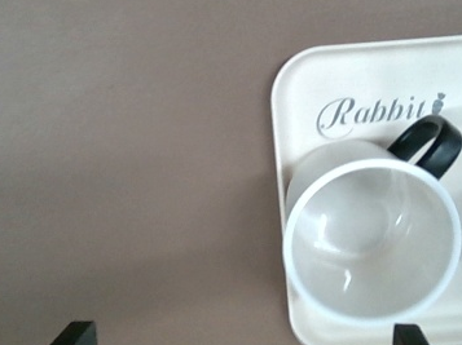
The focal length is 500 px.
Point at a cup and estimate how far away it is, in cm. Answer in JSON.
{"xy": [373, 228], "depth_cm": 34.9}
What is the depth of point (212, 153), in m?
0.34
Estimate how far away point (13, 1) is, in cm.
32.2
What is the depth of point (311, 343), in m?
0.36
